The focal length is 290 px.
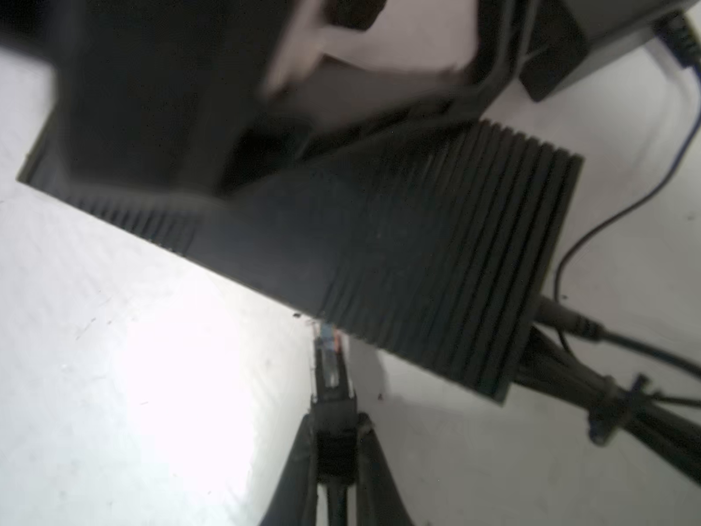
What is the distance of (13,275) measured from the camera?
9.8 centimetres

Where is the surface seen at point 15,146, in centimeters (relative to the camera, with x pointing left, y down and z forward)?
(12.3, -4.0, 10.1)

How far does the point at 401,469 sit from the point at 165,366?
0.085 metres

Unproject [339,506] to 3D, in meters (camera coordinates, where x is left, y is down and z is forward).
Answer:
(0.003, 0.064, 0.084)

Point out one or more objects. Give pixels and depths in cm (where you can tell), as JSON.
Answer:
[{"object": "plug", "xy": [329, 364], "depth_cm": 8.7}, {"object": "switch", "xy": [395, 255]}]

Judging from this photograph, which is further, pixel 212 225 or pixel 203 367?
pixel 203 367

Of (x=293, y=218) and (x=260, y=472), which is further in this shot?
(x=260, y=472)

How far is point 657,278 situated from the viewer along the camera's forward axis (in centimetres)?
10.8

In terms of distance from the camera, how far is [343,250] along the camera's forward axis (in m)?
0.075

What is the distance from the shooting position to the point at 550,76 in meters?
0.099

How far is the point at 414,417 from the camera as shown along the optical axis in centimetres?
10.0

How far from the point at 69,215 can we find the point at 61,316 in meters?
0.034

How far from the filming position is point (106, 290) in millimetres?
99

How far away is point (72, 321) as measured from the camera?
0.097 meters

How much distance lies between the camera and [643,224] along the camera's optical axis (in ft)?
0.359

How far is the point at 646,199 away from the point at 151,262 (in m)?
0.176

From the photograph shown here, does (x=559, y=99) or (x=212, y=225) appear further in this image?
(x=559, y=99)

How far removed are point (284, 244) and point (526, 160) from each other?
0.067 m
